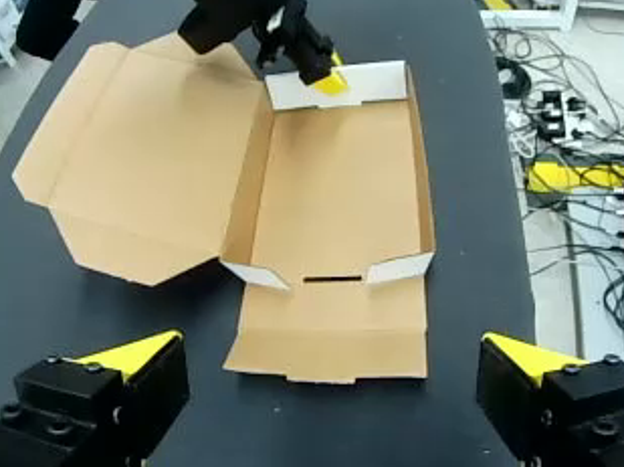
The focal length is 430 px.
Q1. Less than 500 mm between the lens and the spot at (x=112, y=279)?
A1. Yes

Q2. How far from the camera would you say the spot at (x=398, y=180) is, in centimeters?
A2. 35.2 cm

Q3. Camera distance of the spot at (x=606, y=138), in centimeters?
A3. 112.3 cm

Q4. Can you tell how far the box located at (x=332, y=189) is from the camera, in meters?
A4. 0.363 m

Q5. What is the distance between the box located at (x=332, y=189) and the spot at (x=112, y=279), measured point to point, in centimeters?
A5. 22.3 cm

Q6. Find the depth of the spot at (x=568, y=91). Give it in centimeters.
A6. 124.0 cm

